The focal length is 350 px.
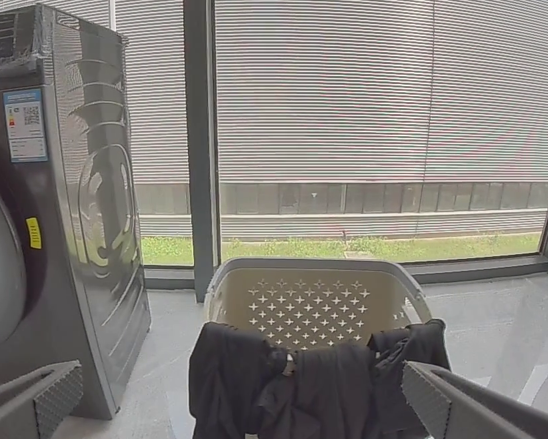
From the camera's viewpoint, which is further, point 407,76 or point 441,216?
point 441,216

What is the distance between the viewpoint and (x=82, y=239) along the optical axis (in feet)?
1.789

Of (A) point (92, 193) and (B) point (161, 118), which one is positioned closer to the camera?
(A) point (92, 193)

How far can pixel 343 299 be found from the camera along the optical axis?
736mm

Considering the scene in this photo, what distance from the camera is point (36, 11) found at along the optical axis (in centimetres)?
36.1

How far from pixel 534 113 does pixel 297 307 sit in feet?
3.906

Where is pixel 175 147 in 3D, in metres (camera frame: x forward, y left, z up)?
(1.074, 0.316, 0.231)

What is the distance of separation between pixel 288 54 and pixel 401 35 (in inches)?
15.03

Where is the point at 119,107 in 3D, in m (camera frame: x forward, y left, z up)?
(0.705, 0.347, 0.250)

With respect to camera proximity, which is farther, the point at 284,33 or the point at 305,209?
the point at 305,209

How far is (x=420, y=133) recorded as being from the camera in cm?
113.6

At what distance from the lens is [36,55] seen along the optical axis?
375 millimetres

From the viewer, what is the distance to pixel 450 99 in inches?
43.27

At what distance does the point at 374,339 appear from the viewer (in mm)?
494

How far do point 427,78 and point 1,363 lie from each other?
1.430 m

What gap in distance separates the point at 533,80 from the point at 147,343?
5.277 feet

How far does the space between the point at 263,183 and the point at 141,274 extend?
494mm

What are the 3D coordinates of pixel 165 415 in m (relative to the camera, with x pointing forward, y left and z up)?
(0.704, 0.234, -0.447)

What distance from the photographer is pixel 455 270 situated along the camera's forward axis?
1274 mm

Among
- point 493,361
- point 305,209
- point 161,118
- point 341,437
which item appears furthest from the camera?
point 305,209

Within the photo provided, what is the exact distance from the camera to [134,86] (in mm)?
993

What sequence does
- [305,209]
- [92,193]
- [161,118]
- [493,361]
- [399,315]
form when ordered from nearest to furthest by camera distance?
[92,193]
[399,315]
[493,361]
[161,118]
[305,209]

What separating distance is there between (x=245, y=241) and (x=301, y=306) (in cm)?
52.2
